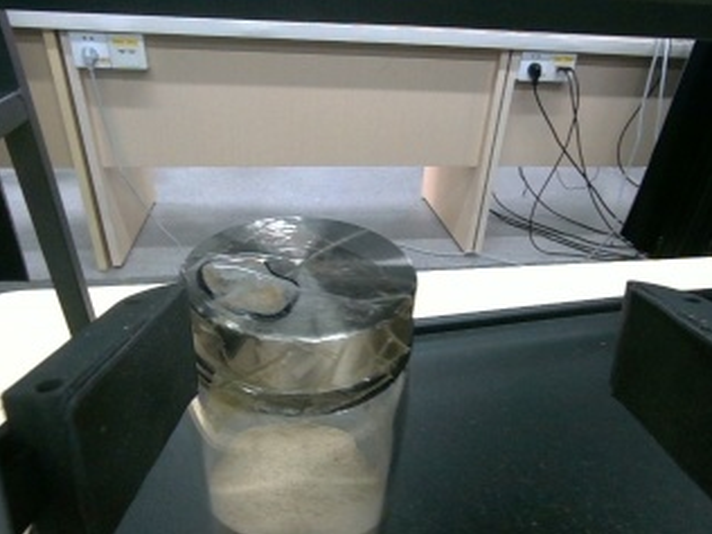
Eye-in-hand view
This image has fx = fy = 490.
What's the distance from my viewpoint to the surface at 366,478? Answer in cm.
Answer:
12.2 centimeters.
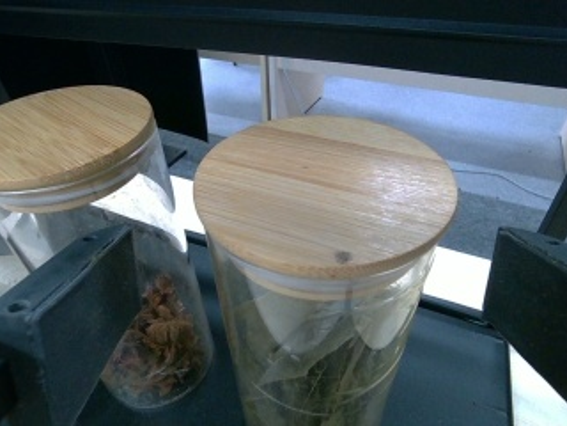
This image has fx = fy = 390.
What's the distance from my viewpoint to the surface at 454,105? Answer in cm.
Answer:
200.9 centimeters.
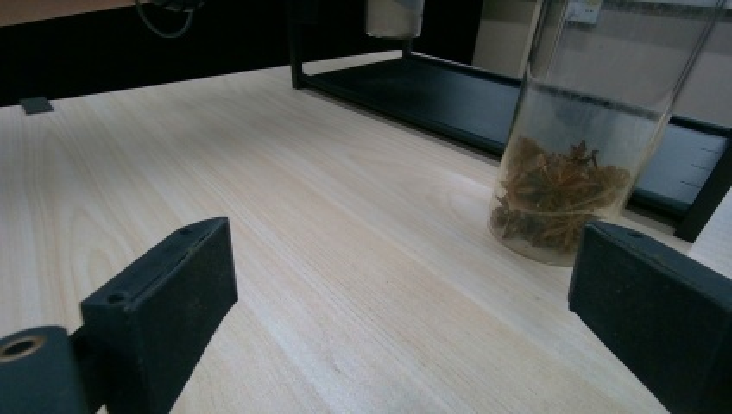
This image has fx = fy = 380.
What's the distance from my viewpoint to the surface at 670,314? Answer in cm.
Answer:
6.8 centimeters.
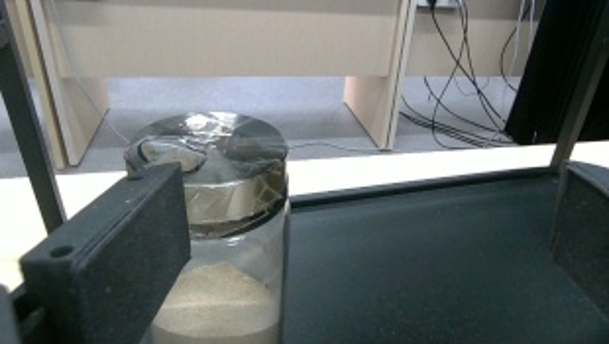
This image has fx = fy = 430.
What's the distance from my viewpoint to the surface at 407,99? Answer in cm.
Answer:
197.3 centimeters.
